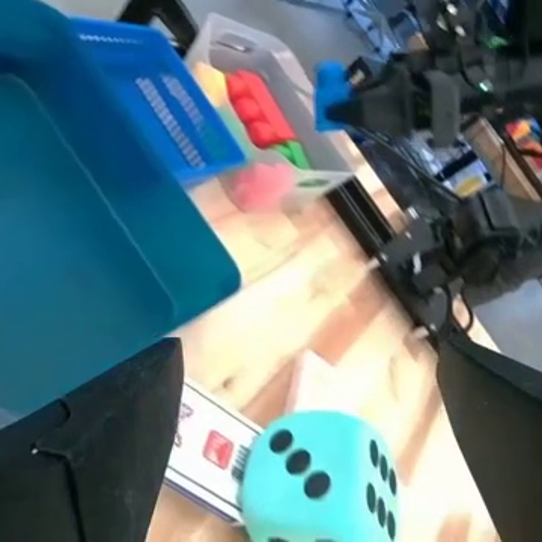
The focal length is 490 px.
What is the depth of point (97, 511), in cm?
6.5
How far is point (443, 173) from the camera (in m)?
3.12
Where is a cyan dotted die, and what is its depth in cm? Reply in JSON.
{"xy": [319, 484], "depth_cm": 28.5}
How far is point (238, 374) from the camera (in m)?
0.39
